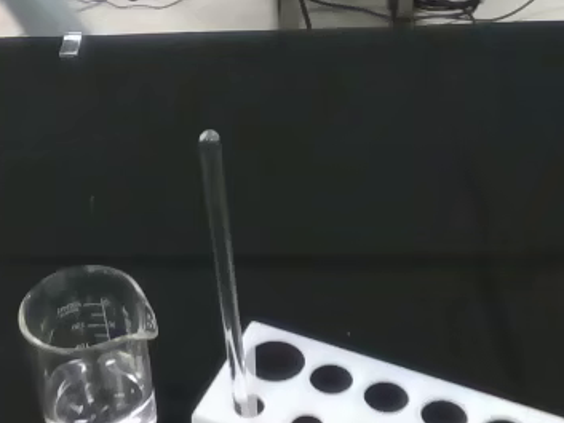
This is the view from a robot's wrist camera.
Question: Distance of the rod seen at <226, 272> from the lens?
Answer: Roughly 43.5 centimeters

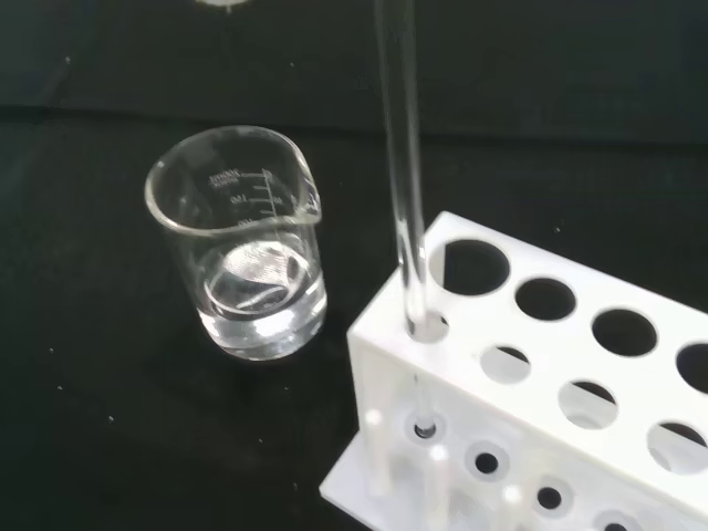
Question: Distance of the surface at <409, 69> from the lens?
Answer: Roughly 17.8 centimeters

